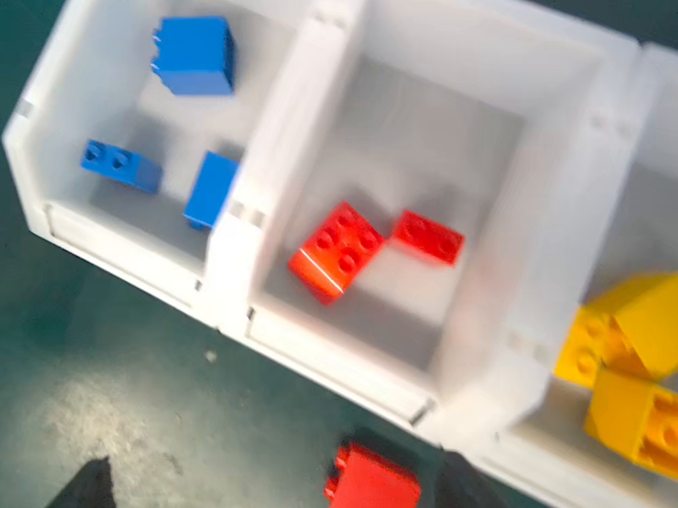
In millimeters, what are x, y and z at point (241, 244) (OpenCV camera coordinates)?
(-42, -4, 190)

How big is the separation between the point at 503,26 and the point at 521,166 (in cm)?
7.0

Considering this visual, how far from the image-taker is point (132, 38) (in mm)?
237

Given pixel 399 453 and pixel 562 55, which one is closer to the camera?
pixel 562 55

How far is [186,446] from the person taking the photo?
0.26 meters

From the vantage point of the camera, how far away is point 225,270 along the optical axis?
0.20 meters

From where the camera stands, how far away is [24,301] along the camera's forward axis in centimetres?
25.8

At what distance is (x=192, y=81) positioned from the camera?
0.25 metres

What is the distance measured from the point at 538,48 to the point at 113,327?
0.855 feet

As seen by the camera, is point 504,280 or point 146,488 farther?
point 146,488

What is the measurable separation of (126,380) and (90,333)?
0.04m

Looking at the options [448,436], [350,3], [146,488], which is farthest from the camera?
[146,488]

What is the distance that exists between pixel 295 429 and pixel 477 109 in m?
0.20

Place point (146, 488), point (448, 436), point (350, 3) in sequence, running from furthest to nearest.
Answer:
point (146, 488) → point (448, 436) → point (350, 3)

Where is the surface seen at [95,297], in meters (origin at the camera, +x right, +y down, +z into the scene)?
(-0.150, 0.025, 0.261)

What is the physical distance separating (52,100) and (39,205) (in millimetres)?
53

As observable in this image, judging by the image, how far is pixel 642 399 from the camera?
0.769 ft

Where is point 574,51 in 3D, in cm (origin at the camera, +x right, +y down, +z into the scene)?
(9.7, -8.1, 21.0)

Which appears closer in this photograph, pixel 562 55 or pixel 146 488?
pixel 562 55

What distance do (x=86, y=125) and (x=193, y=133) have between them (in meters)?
0.06

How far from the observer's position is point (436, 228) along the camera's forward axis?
0.793 ft

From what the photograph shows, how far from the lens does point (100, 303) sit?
26.1 cm

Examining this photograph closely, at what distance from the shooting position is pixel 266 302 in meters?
0.23
